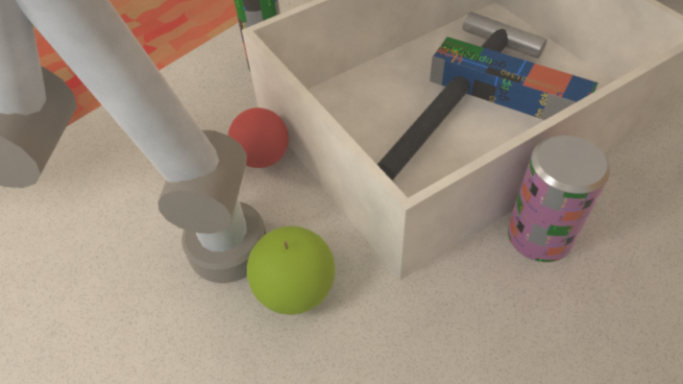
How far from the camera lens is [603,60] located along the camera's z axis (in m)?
0.728

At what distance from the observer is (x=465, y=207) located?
1.784ft

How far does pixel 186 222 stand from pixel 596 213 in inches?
16.54

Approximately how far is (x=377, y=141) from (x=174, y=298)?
0.289 meters

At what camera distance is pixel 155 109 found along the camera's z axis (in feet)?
1.389

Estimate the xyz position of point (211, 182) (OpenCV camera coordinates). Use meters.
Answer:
(-0.108, -0.008, 0.479)

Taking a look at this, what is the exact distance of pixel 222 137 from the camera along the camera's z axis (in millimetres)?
509

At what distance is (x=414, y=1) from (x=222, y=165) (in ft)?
1.290

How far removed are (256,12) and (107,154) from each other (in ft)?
0.812

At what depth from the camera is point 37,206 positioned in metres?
0.648

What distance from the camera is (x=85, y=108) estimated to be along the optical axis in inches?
73.45

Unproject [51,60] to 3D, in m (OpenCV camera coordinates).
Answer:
(-1.023, -0.462, 2.024)

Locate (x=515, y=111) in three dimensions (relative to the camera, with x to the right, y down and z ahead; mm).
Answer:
(213, -98, 706)

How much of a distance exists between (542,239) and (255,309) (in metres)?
0.283

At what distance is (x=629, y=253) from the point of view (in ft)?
1.909

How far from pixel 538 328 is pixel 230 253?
0.300m

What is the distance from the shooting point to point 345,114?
0.715 meters

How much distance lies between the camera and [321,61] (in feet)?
2.384
